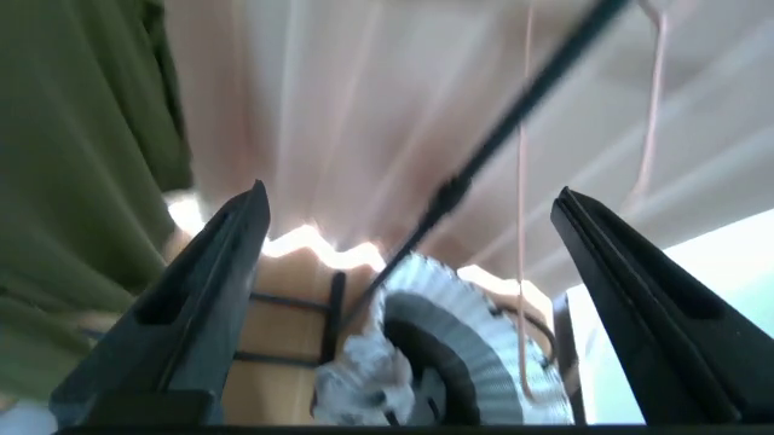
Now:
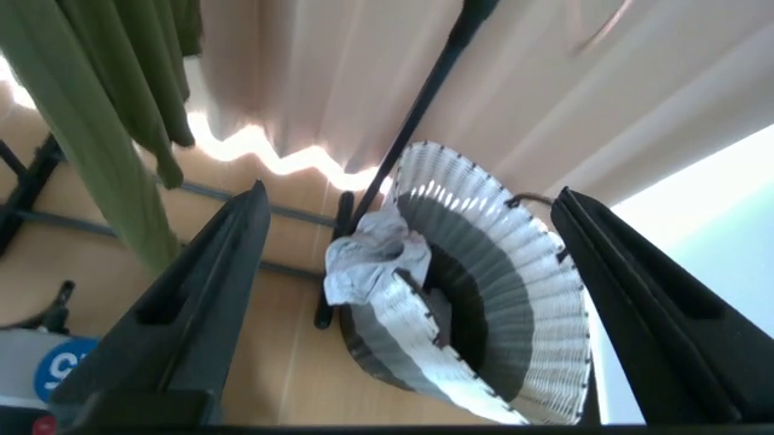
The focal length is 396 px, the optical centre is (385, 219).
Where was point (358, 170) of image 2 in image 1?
[349, 248]
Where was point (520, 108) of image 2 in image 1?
[505, 199]
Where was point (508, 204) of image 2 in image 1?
[492, 312]
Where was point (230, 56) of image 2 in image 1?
[219, 163]
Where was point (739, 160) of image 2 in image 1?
[719, 253]
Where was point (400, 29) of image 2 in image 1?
[384, 144]
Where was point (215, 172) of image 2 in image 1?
hidden
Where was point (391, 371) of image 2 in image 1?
out of view
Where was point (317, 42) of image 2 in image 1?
[304, 153]
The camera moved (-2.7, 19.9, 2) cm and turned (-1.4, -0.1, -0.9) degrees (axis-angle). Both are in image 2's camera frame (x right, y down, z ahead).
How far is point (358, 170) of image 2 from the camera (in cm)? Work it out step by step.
Same point in image 1: (349, 248)
Lens distortion: small
Without the rotation = (349, 248) rotated by (1.4, 0.1, 0.9) degrees = (349, 238)
Disparity in y = 238 − 170 = 68 px
Pixels from centre = 238 − 219 = 19 px
Depth = (focal length × move down − pixels from centre × move ahead) / disparity = (396 × 19.9 − 19 × 2) / 68 = (7880.4 − 38) / 68 = 7842.4 / 68 = 115.3 cm
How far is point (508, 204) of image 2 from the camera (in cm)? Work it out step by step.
Same point in image 1: (492, 312)
Lens distortion: small
Without the rotation = (492, 312) rotated by (1.4, 0.1, 0.9) degrees = (491, 304)
Disparity in y = 304 − 204 = 100 px
Pixels from centre = 304 − 219 = 85 px
Depth = (focal length × move down − pixels from centre × move ahead) / disparity = (396 × 19.9 − 85 × 2) / 100 = (7880.4 − 170) / 100 = 7710.4 / 100 = 77.1 cm
